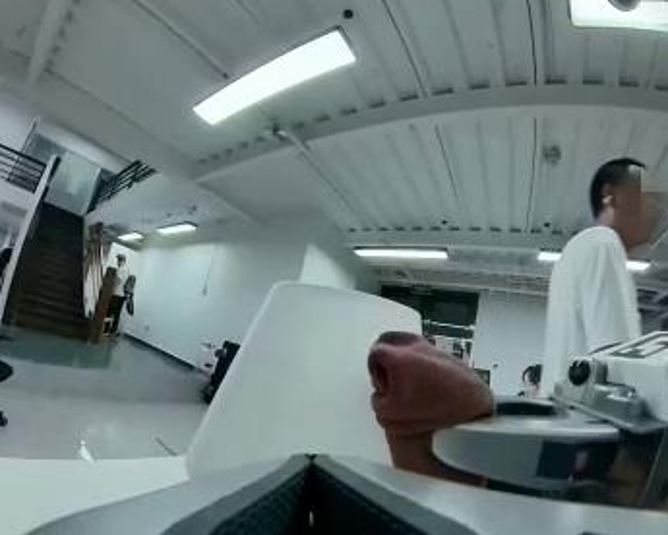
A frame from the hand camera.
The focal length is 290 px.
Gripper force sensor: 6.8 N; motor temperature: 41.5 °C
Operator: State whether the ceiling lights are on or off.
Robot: The ceiling lights are on.
Operator: Taking depth into account, what's the distance between the lamp seen at column 304, row 357 and the point seen at column 430, row 386 (meters)? No need to be exact. Tell me briefly.
Robot: 0.1 metres or so.
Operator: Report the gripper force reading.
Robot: The gripper force reading is 6.8 N.
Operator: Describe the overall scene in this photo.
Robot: This is a wide, tilted view of a large indoor space with white walls, a ribbed white ceiling and long bright light fixtures. A person in a white top stands on the right, and a staircase with dark steps rises on the left. In the foreground there is a white panel-like object, a reddish-brown object and some grey equipment.
Operator: Which is farther from the spot the photo was taken from, the lamp seen at column 304, row 357 or the spot at column 157, row 336? Tell me briefly.
Robot: Looks like the spot at column 157, row 336.
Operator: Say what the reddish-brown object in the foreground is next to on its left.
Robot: It is next to a large white panel-like object with rounded corners.
